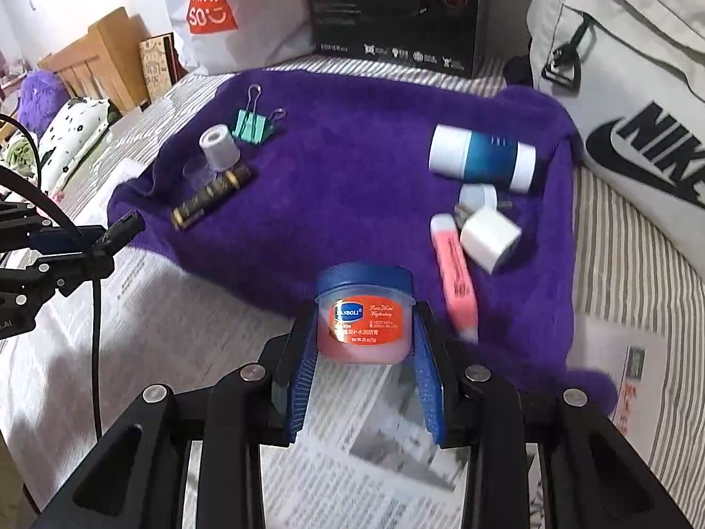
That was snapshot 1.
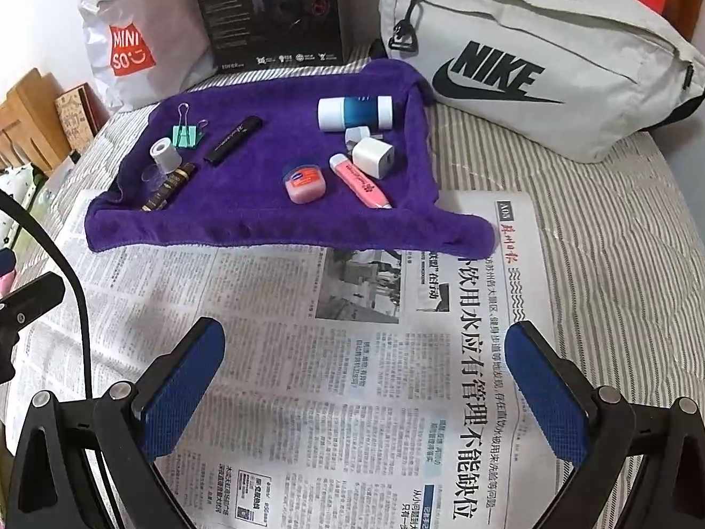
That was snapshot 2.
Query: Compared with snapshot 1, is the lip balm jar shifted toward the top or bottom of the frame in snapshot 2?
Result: top
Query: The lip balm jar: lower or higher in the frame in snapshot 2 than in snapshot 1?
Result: higher
